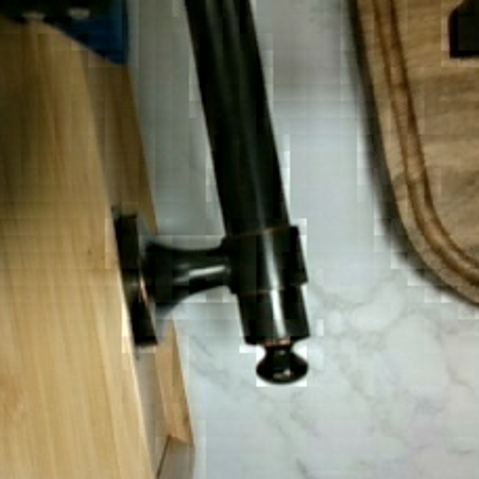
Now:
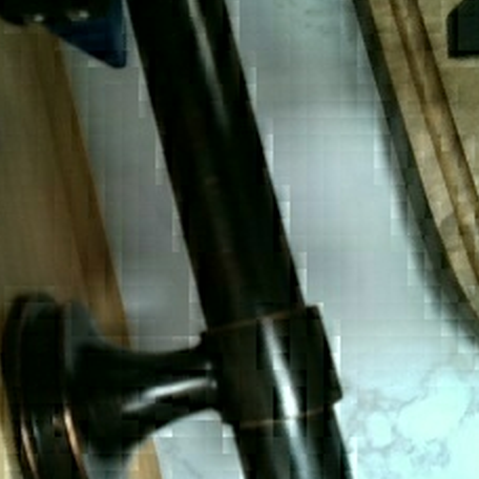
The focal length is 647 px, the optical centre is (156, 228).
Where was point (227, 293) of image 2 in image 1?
[241, 213]
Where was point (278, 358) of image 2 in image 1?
[270, 254]
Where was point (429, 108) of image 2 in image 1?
[395, 93]
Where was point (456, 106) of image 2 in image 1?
[415, 93]
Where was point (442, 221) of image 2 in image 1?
[395, 177]
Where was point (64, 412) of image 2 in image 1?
[140, 280]
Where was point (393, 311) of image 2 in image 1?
[356, 241]
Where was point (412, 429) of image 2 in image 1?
[360, 324]
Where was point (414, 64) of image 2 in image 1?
[388, 59]
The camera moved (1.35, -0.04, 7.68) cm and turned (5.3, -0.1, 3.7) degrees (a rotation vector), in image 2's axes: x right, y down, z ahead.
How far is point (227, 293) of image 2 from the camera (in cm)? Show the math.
In image 1: (241, 213)
Lens distortion: small
Corrected for the turn = (241, 213) rotated by (-5.3, 0.1, -3.7) degrees = (243, 267)
Parallax in y = 267 - 293 = -26 px
Pixels from centre = 267 - 228 = 39 px
Depth = (focal length * move down - pixels from centre * move ahead) / parallax = (647 * (-0.04) - 39 * 7.68) / (-26) = (-25.88 - 299.52) / (-26) = -325.4 / (-26) = 12.5 cm
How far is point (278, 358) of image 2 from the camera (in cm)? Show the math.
In image 1: (270, 254)
Lens distortion: small
Corrected for the turn = (270, 254) rotated by (-5.3, 0.1, -3.7) degrees = (275, 307)
Parallax in y = 307 - 358 = -51 px
Pixels from centre = 307 - 228 = 79 px
Depth = (focal length * move down - pixels from centre * move ahead) / parallax = (647 * (-0.04) - 79 * 7.68) / (-51) = (-25.88 - 606.72) / (-51) = -632.6 / (-51) = 12.4 cm
